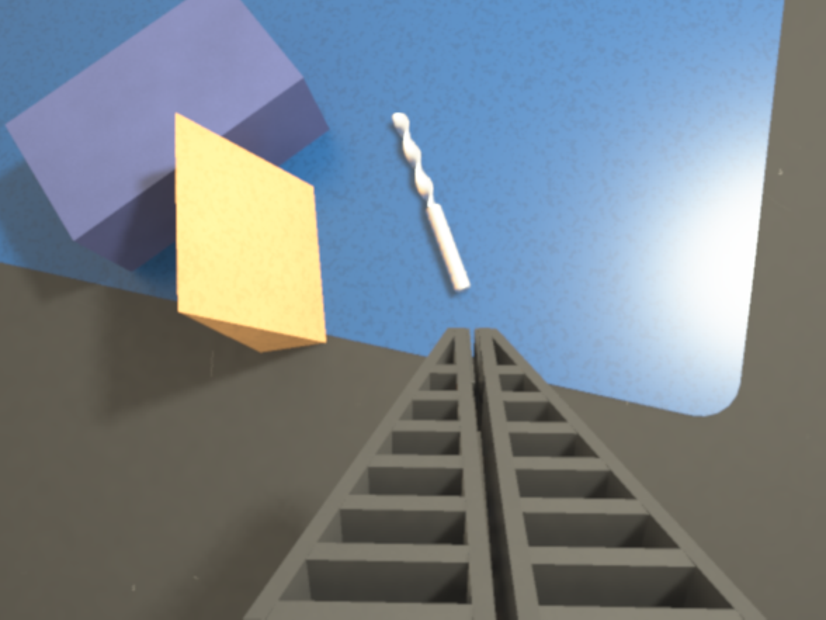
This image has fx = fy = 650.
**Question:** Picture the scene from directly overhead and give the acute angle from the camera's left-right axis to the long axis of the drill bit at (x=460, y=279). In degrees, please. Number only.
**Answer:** 72

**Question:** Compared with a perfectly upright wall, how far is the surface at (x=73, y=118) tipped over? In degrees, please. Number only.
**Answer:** 90

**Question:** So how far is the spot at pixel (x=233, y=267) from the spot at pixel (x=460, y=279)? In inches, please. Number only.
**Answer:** 3

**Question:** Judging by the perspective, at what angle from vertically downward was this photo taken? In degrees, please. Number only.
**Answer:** 16

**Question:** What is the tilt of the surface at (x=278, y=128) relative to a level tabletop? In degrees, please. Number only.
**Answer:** 90

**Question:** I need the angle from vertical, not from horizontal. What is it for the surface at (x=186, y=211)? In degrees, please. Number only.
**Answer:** 21

